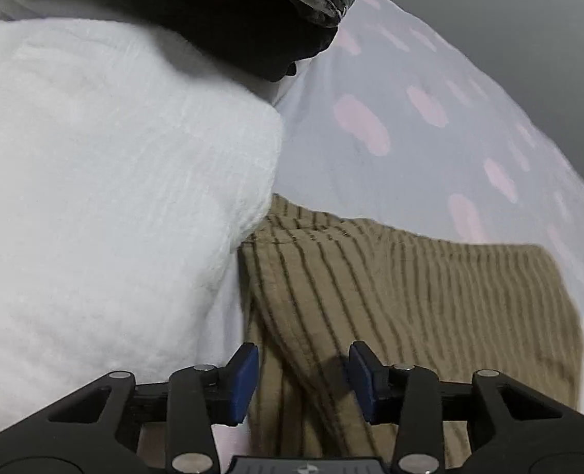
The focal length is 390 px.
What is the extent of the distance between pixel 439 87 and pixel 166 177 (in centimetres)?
52.1

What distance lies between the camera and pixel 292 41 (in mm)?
183

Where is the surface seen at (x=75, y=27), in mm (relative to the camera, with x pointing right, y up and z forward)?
(-114, 111, 151)

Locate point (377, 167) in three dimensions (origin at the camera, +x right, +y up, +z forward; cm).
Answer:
(7.6, 6.2, 32.6)

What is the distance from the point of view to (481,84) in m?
0.677

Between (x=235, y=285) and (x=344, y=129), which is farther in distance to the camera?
(x=344, y=129)

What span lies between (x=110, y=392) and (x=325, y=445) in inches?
4.04

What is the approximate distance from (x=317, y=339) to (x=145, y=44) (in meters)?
0.171

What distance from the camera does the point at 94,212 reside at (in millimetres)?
115

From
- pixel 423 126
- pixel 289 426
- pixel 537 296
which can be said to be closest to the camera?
pixel 289 426

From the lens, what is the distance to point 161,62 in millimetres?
167

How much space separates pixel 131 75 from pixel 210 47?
0.052m

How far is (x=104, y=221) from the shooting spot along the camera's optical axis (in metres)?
0.115

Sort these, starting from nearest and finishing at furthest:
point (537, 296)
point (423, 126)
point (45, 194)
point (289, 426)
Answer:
point (45, 194) < point (289, 426) < point (537, 296) < point (423, 126)

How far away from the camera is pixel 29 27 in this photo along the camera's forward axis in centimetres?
13.9

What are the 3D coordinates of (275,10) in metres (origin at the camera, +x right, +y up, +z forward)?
(-0.009, 0.120, 0.173)

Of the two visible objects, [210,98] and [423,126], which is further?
[423,126]

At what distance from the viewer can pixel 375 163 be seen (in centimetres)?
32.9

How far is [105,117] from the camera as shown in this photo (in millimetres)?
137

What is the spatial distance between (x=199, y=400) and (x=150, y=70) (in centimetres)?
15.2

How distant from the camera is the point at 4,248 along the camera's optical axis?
0.302 ft

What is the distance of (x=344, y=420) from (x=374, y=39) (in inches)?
21.24

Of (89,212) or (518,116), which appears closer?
(89,212)
